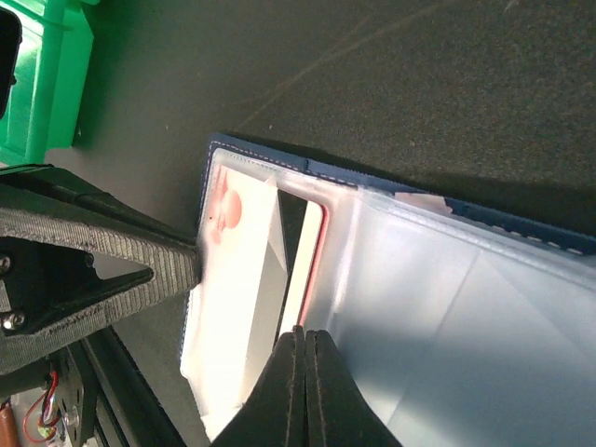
Prompt: Is the gripper to the left of the card holder at (450, 311) in the image?
Response: yes

Prompt: In the gripper's frame of reference, is the card holder at (450, 311) up or down from the jaws' axis, and how much, in mm? Tell me briefly.
Response: Looks like 23 millimetres up.

